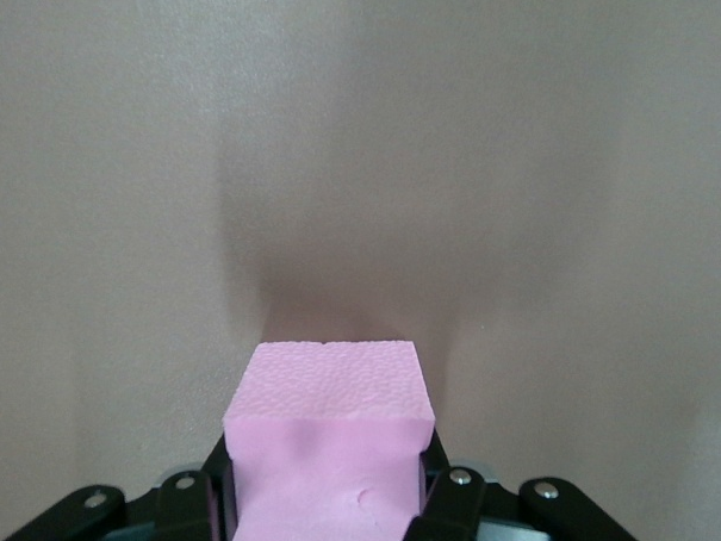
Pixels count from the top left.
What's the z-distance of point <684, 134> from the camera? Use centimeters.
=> 17.3 cm
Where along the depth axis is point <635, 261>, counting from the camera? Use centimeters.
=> 18.3 cm
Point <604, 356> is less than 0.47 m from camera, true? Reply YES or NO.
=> YES
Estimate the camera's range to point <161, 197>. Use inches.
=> 6.6 in
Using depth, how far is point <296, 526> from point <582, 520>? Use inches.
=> 3.0 in
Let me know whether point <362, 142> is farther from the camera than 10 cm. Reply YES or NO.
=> YES
